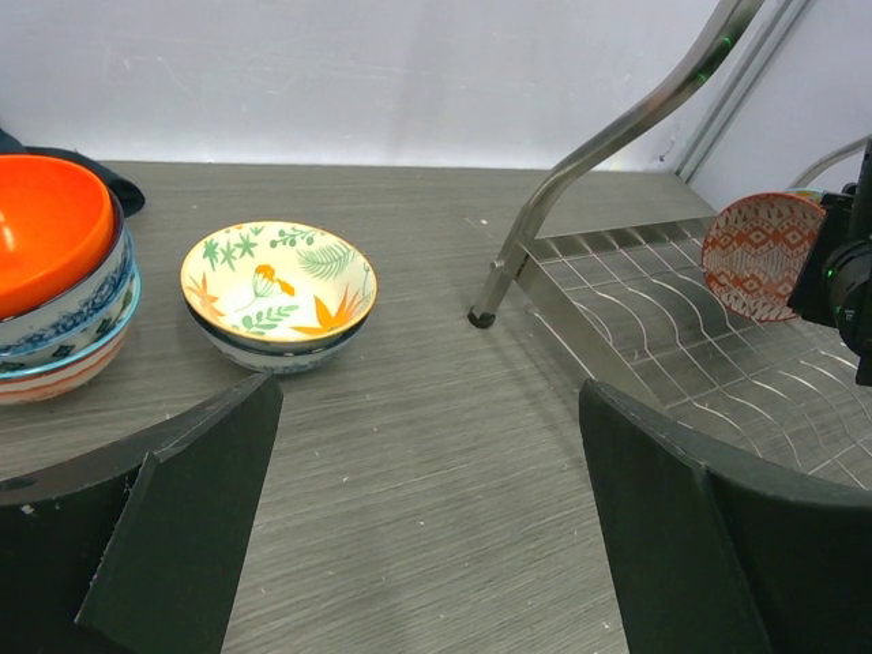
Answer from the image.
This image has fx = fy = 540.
Q: Forward distance along the gripper's axis, fingertips to the red patterned bowl seen at (758, 241)? In millimetres, please. Roughly is fine.
A: 282
Q: Is the yellow patterned bowl seen at (282, 286) leftwards compared to the claw? True or false?
A: True
Q: left or right to line up w/ the red patterned bowl seen at (758, 241)?
A: right
